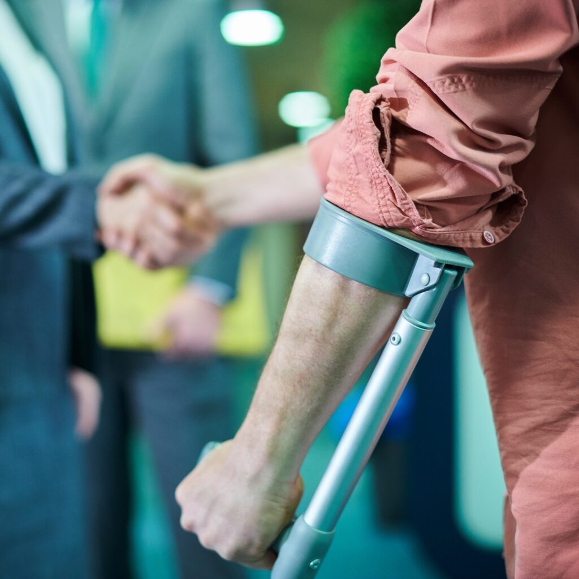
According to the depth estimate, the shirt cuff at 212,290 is 1.56 m from the camera.
